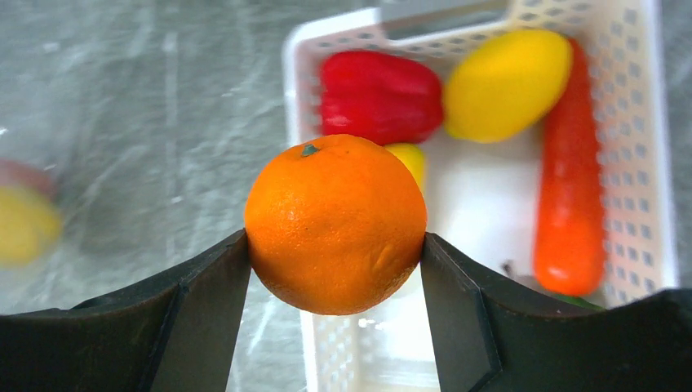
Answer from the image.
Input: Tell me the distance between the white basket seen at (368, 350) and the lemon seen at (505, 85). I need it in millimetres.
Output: 239 millimetres or so.
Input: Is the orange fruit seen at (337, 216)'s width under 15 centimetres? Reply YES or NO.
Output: YES
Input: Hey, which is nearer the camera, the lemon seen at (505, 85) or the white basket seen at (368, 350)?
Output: The lemon, it seems.
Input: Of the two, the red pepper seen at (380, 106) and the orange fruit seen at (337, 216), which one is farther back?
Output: The red pepper is deeper.
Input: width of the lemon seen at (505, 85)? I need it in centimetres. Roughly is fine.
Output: Probably around 6 centimetres.
